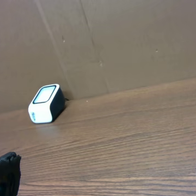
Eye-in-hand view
Question: How far does the spot at pixel (184, 54) lie from the point of view of this shot (inches)? Digits only.
Answer: 21.0

Question: How far does the cardboard wall at (158, 37) lie from the point of view of this shot (inches)? Digits only.
Answer: 20.9

Question: How far does the spot at pixel (143, 78) lie from the point of view of this shot (inches)? Digits only.
Answer: 23.7

